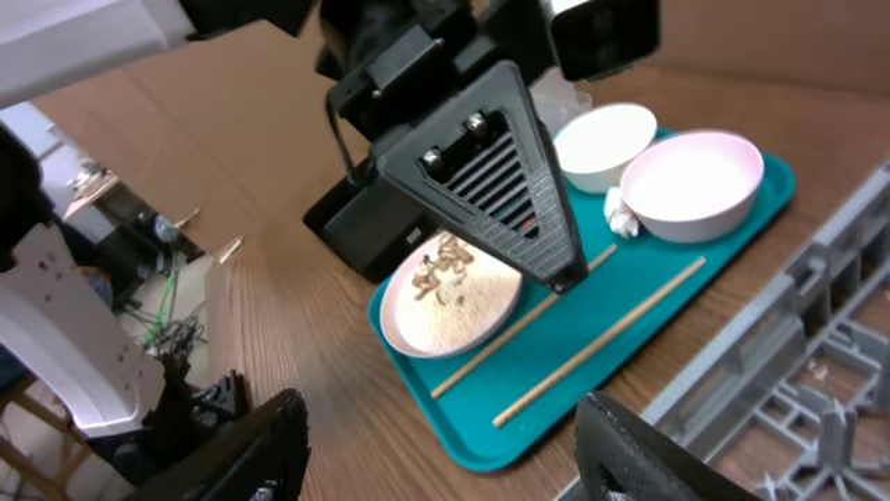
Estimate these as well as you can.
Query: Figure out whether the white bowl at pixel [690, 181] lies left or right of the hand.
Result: Right
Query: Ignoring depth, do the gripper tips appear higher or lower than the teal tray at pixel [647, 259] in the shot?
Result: Lower
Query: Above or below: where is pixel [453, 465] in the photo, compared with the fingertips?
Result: Below
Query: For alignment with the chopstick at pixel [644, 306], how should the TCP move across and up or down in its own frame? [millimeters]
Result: 180 millimeters to the right and 143 millimeters down
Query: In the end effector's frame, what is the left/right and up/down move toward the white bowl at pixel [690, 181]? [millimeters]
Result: 238 millimeters to the right and 50 millimeters down
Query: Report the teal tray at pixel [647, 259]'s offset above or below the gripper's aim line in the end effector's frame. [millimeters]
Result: 120 millimeters down
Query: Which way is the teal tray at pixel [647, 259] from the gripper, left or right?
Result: Right
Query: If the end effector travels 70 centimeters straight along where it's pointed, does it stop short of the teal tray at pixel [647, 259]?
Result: No
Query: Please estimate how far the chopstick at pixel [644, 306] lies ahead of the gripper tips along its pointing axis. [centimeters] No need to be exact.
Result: Approximately 27 centimeters
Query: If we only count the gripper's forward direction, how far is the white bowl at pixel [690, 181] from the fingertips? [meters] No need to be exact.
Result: Approximately 0.35 meters
